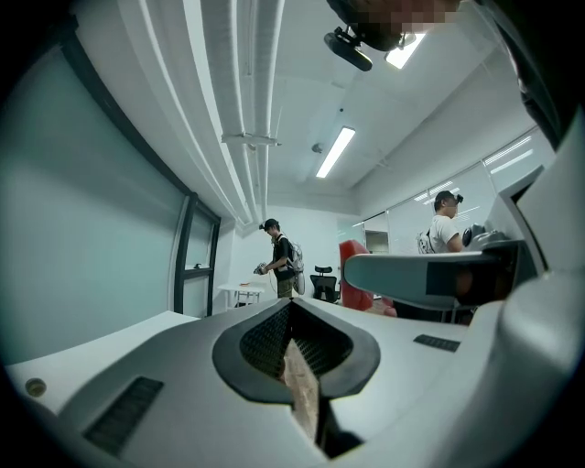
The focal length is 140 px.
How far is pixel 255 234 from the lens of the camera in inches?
127.08

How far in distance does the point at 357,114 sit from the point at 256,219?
2.746 m

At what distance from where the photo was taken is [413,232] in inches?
85.81

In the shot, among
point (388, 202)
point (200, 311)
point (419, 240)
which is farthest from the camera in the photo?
point (388, 202)

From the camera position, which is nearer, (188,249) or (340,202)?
(188,249)

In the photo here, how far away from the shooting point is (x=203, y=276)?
71.71 inches

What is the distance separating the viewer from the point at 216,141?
2.917ft

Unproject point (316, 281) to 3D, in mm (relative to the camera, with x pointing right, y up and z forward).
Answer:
(475, -951, 2659)

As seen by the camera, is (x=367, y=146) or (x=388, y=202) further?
(x=388, y=202)

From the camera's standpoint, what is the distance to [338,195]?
3869 mm

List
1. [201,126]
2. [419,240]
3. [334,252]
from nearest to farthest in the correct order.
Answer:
[201,126] < [419,240] < [334,252]

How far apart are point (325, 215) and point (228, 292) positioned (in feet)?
9.662

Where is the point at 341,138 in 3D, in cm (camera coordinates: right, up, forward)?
(69.3, 133.2, 165.6)

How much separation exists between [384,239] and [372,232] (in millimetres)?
437

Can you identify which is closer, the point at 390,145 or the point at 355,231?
the point at 390,145

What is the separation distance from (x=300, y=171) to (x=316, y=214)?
1.173 metres

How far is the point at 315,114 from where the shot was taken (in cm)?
176.2

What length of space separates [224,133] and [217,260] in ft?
6.096

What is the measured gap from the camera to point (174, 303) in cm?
104.6

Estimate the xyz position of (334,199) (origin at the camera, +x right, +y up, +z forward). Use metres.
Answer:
(1.208, 0.999, 3.819)

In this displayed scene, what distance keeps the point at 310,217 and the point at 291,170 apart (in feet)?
4.180

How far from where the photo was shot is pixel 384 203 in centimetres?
292.0

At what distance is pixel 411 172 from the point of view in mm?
2098
